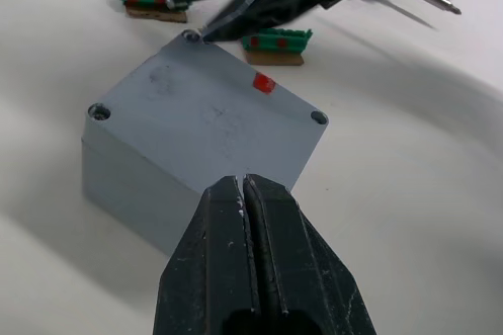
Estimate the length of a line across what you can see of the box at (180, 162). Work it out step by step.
True size ≈ 8.0 cm
Edges: (136, 232), (245, 62)
Apparent size = √((245 − 136)² + (232 − 62)²) = 202 px
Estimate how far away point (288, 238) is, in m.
0.067
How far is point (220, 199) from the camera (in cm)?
7.7
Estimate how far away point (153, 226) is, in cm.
15.1
